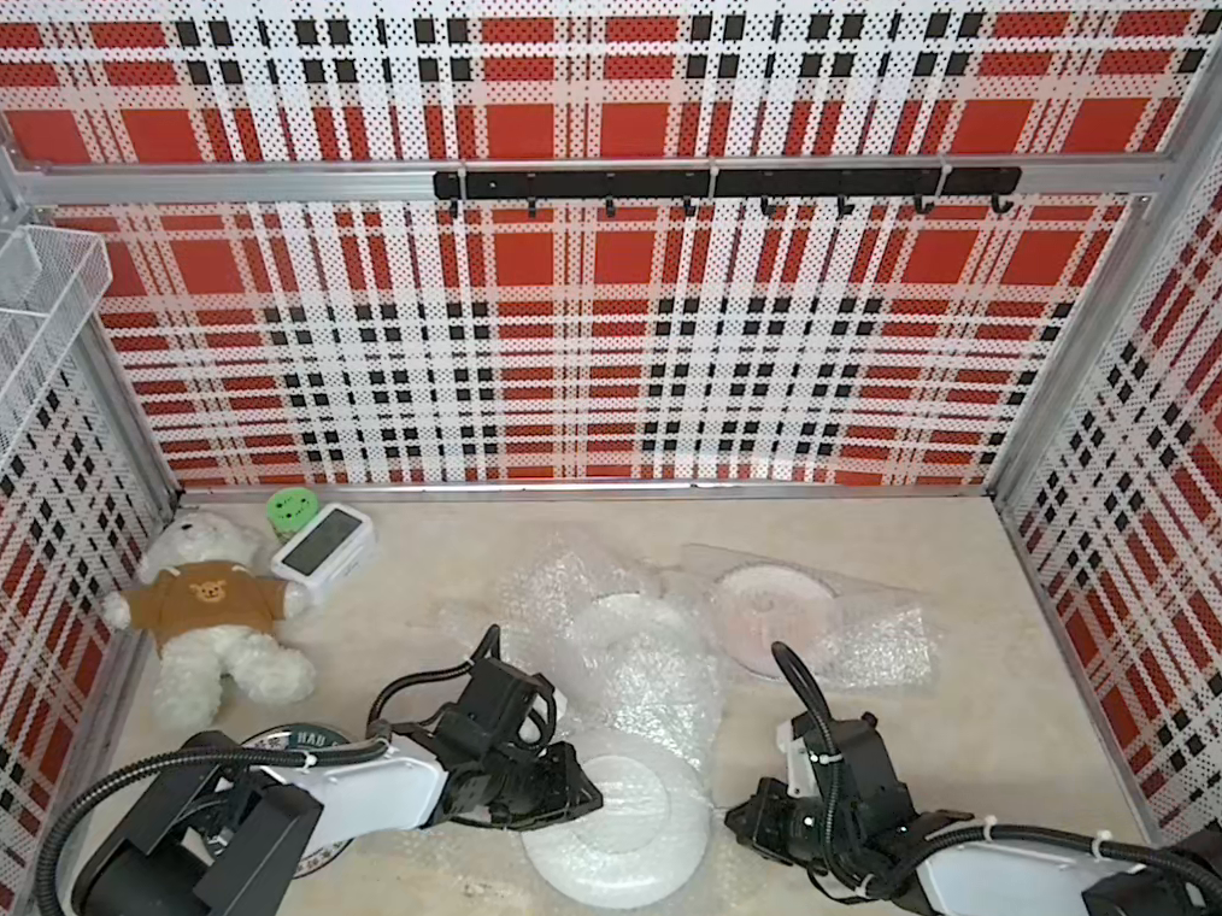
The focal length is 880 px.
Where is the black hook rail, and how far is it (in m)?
(609, 191), 0.901 m
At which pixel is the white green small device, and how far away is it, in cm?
(313, 559), 110.0 cm
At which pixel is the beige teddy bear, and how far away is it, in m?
(218, 615), 1.024 m
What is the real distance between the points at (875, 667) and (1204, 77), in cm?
65.8
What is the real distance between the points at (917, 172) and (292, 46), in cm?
62.9
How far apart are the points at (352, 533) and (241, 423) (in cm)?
23.1
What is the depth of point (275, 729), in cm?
96.9
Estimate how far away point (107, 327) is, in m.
1.066
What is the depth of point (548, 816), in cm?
81.1
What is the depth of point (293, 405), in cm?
118.0
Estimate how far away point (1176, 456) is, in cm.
93.6
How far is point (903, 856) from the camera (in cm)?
66.0
